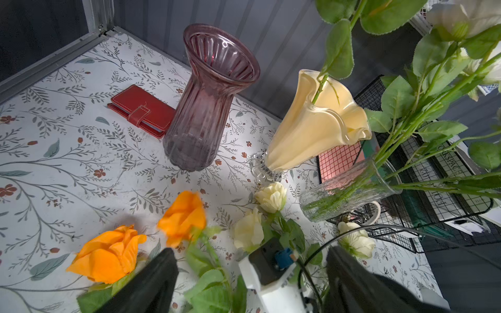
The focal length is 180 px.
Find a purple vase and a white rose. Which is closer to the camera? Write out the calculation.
Purple vase: pixel (225, 66), depth ≈ 25.3 cm
White rose: pixel (272, 198), depth ≈ 34.8 cm
Depths: 25.3 < 34.8
Closer: purple vase
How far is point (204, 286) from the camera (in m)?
0.242
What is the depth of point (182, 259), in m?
0.269
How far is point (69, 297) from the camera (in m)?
0.202
